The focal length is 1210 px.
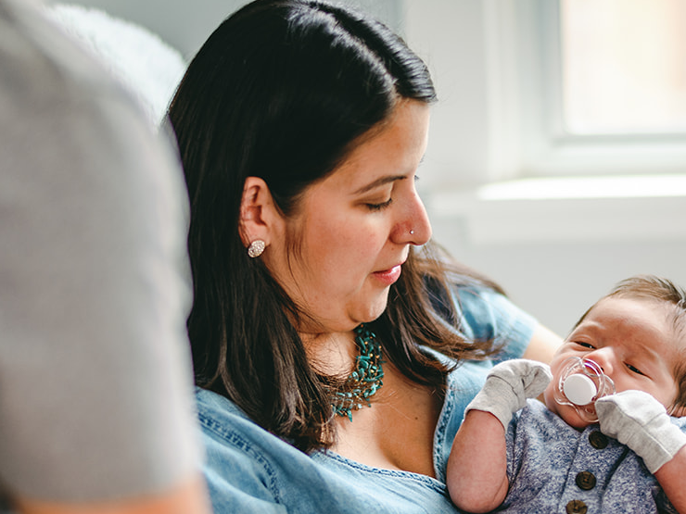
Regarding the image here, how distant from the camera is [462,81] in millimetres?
1907

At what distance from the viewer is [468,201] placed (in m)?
1.93

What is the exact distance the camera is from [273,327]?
122 cm

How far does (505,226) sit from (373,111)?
0.79 meters

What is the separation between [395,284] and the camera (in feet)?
4.61

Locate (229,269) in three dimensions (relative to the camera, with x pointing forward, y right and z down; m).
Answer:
(1.22, -0.11, 0.01)

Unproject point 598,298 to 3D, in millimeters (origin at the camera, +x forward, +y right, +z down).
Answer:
(1954, 417, 67)

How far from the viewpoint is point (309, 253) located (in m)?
1.23

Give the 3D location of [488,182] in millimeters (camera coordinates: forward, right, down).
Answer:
(1959, 234, -119)

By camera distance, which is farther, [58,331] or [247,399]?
[247,399]

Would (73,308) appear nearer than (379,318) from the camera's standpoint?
Yes

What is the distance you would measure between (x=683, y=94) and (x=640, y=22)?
5.6 inches

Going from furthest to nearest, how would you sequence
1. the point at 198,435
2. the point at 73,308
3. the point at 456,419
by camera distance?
the point at 456,419 → the point at 198,435 → the point at 73,308

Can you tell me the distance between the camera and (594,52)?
80.9 inches

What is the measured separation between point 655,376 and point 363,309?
1.09 ft

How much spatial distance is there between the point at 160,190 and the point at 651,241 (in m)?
1.42

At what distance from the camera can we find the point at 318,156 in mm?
1186

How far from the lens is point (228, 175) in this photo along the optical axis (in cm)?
120

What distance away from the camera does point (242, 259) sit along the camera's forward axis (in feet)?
3.99

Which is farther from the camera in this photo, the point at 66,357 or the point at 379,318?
the point at 379,318

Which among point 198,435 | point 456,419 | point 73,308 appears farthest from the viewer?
point 456,419

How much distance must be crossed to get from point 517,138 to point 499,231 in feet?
0.61

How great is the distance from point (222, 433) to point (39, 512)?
1.67 feet
